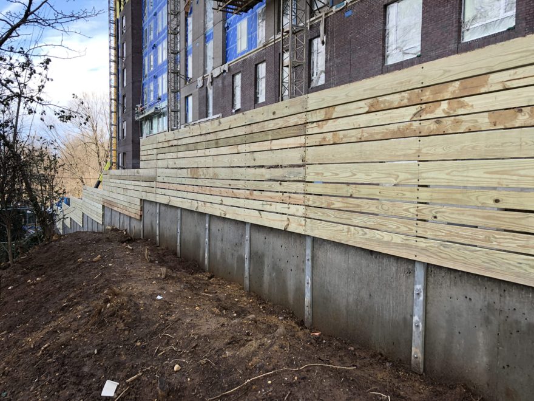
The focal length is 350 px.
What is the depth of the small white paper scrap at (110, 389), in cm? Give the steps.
Edge pixels: (112, 380), (107, 396)
Actual span ≈ 17.1 cm
Apparent span = √((112 − 107)² + (396 − 380)²) = 17 px
Distance from the camera = focal length × actual span / apparent span = 350 × 17.1 / 17 = 352.1 cm
